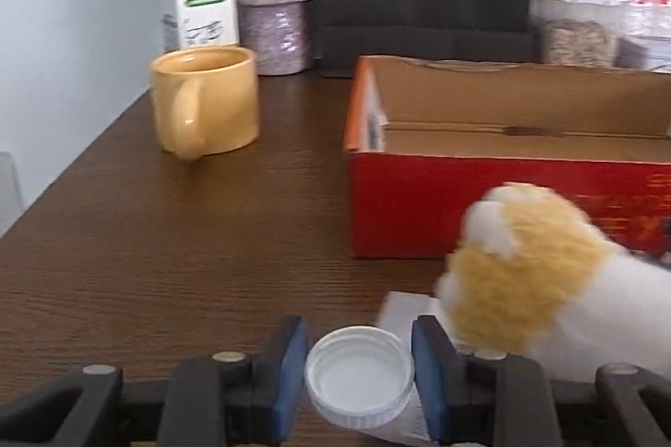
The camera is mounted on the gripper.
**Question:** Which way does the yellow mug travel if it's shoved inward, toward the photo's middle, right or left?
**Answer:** Right

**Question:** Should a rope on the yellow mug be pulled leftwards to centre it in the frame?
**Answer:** No

